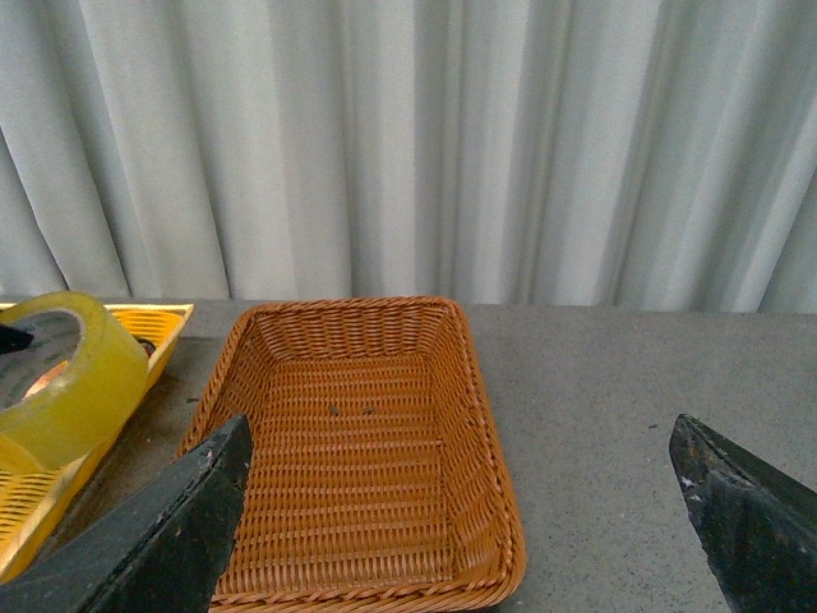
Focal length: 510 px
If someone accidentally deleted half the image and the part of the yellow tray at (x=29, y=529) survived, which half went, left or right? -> right
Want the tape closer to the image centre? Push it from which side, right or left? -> left
